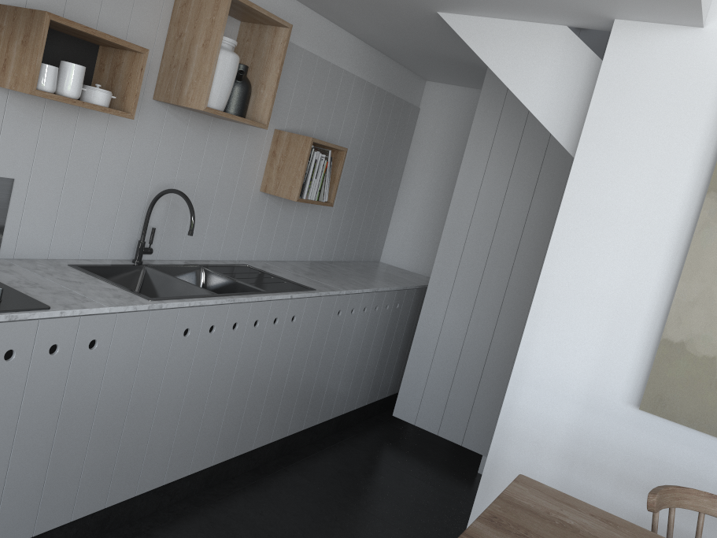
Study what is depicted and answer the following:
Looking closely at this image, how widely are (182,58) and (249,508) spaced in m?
1.93

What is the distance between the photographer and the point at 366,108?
449 centimetres

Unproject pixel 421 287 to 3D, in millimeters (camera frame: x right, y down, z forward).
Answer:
(415, 123, 4664)

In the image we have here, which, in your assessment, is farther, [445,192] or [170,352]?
[445,192]

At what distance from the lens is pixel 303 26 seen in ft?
12.0

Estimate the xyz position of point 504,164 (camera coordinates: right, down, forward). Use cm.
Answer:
(83, -61, 406)

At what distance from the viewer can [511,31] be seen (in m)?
2.98

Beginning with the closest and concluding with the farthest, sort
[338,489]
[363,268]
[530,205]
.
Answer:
[338,489] → [530,205] → [363,268]

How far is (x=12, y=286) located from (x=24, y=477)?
59 cm

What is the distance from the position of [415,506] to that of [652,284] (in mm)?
1615

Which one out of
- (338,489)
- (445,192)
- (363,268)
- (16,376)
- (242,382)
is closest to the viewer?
(16,376)

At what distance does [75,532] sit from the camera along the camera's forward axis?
94.4 inches

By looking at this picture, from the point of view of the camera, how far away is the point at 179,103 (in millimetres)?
2795

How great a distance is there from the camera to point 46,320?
2004 millimetres

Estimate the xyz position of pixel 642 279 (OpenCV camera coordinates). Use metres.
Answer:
(1.03, 0.03, 2.61)

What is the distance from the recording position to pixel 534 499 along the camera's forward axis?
1.63 metres

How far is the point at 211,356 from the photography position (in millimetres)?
2793

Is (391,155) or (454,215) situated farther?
(391,155)

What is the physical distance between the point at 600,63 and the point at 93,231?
7.09ft

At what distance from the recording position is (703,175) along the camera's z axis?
2.52 metres

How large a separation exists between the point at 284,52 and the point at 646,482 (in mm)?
2268

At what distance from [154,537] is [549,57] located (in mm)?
2460

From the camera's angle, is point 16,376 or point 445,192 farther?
point 445,192
